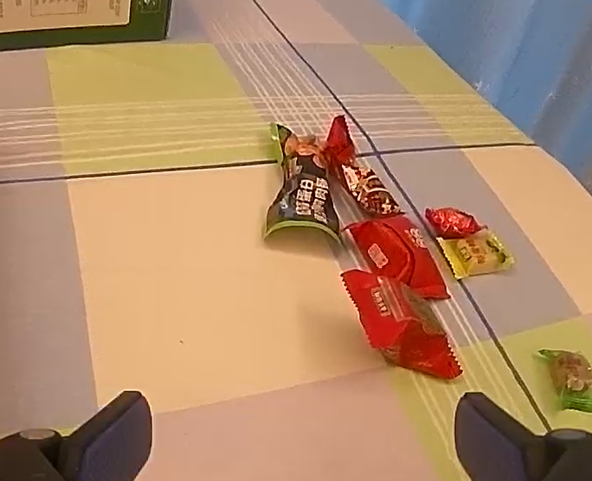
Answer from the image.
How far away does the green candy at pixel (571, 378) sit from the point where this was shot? Roughly 32.8 centimeters
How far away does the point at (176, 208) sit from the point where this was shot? Roughly 38.6 centimeters
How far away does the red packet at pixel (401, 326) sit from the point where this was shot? Roughly 29.8 centimeters
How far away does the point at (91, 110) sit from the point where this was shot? Roughly 44.1 centimeters
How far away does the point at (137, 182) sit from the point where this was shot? Roughly 39.6 centimeters
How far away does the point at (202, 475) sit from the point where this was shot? Roughly 26.4 centimeters
